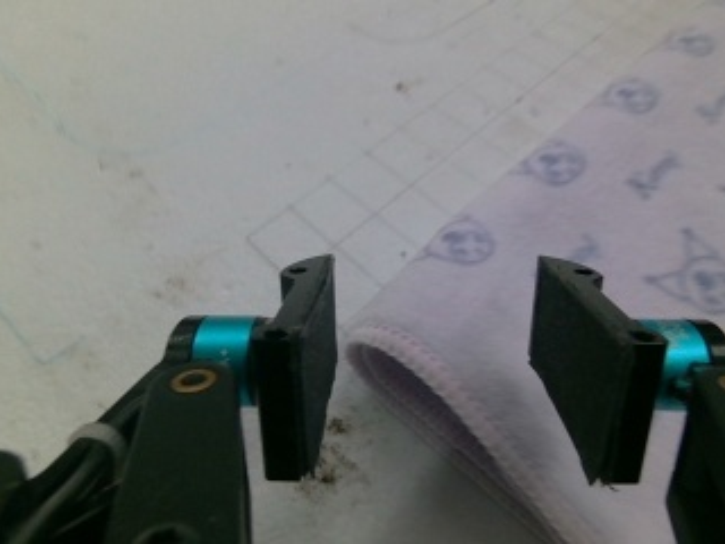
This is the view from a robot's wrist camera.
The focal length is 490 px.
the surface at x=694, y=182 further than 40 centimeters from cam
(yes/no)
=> no
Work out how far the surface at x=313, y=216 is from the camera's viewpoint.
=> approximately 17.7 centimeters
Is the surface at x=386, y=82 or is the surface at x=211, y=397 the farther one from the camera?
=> the surface at x=386, y=82
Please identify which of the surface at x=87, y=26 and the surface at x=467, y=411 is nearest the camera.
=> the surface at x=467, y=411
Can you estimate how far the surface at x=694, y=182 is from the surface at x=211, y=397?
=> approximately 19.6 centimeters
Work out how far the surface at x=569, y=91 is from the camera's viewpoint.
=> approximately 21.3 centimeters
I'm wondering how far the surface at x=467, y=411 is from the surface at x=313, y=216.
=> approximately 9.6 centimeters
